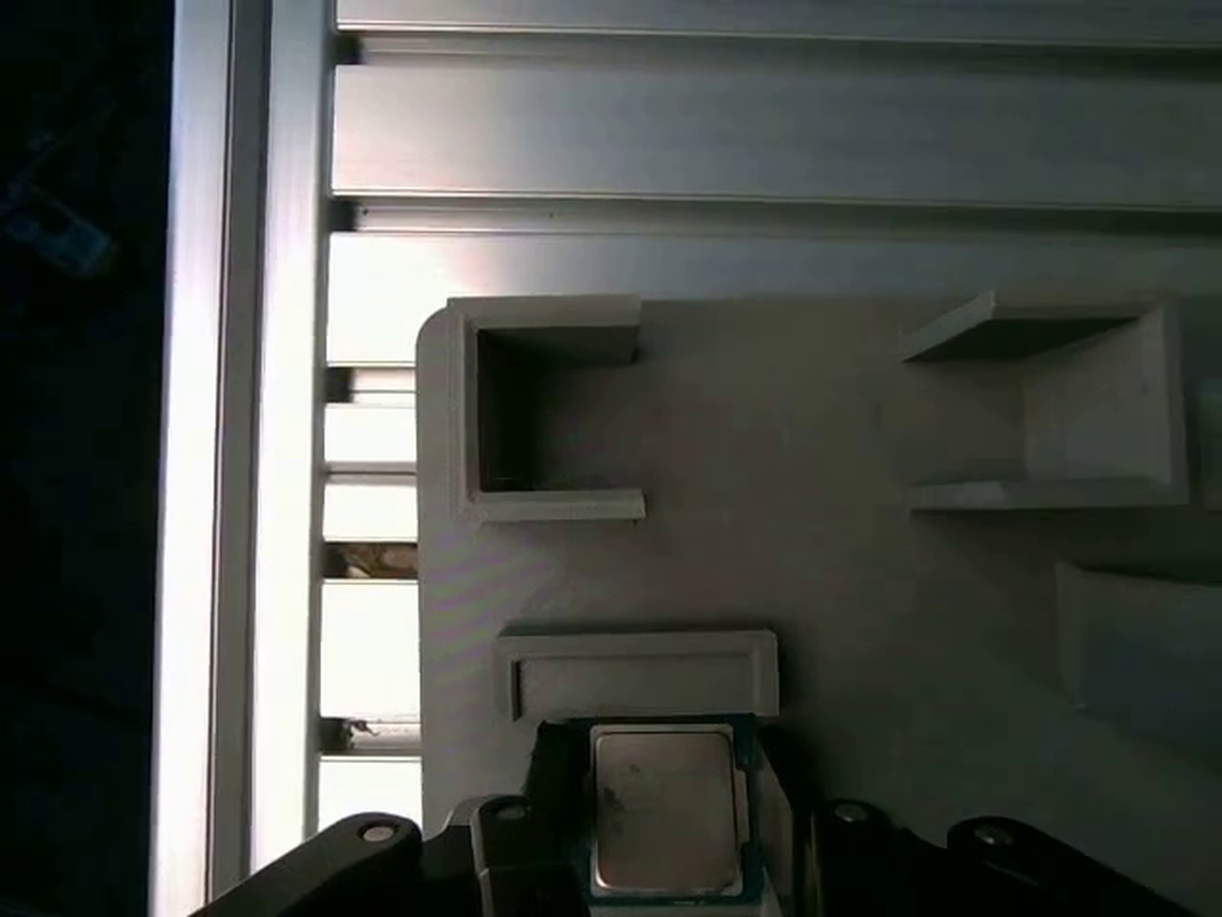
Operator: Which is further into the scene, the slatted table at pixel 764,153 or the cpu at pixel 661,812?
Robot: slatted table
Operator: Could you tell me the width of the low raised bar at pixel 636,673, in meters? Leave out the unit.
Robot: 0.017
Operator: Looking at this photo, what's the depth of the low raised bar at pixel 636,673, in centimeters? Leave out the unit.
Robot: 15.7
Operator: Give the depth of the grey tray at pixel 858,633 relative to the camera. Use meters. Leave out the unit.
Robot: 0.167
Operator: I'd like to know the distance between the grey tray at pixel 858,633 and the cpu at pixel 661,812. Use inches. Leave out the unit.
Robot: 2.3
